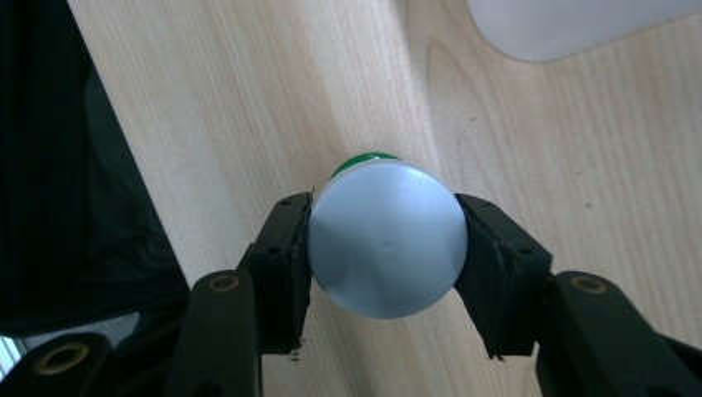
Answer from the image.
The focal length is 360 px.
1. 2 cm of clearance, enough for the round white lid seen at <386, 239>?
No
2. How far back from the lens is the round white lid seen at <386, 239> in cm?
Estimated at 8.6 cm.
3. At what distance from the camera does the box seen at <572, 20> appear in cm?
I'd say 13.9 cm.
